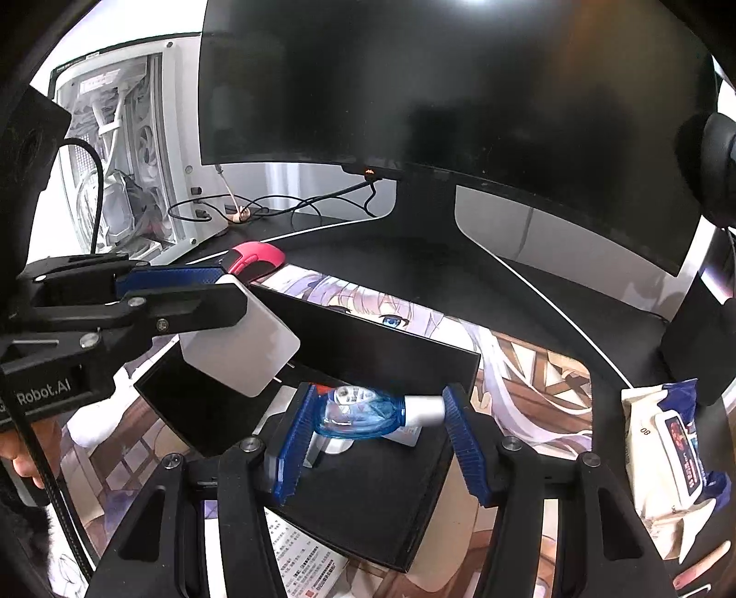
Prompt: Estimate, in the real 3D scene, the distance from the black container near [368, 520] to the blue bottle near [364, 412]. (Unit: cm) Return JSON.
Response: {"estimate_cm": 8.8}

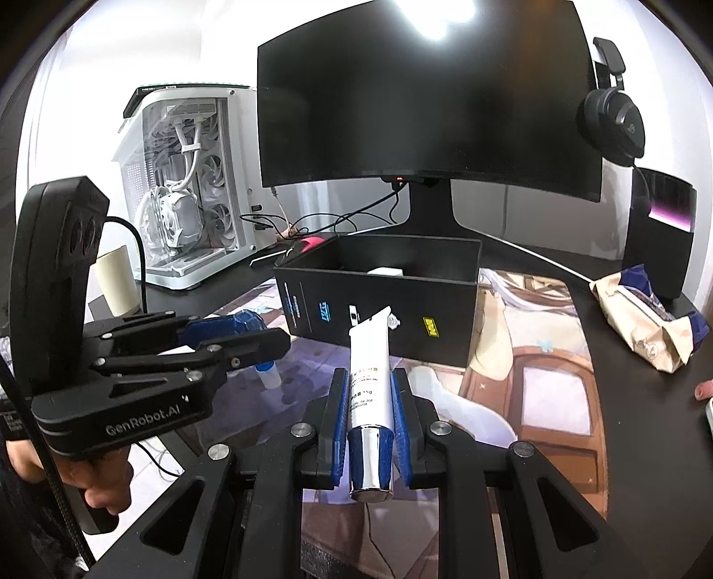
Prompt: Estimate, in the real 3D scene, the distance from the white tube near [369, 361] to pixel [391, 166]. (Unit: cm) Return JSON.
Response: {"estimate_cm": 35.4}

